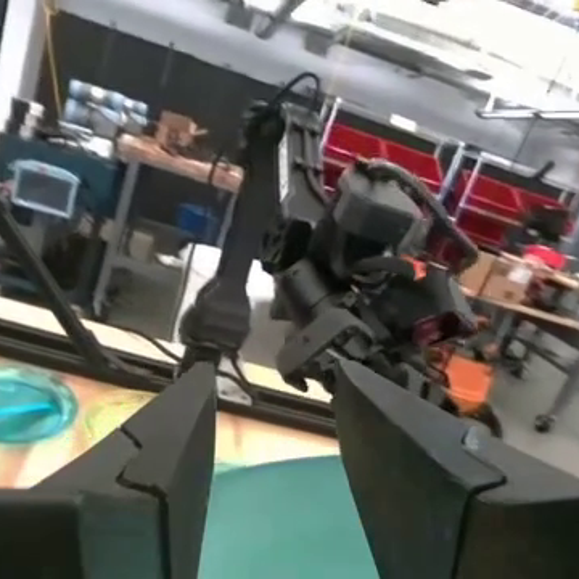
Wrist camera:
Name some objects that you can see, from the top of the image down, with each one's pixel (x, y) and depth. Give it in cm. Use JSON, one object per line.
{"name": "cardboard box", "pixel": [177, 131], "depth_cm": 299.1}
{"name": "wooden workbench", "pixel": [129, 148], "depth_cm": 260.0}
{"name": "cardboard box", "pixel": [509, 280], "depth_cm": 302.8}

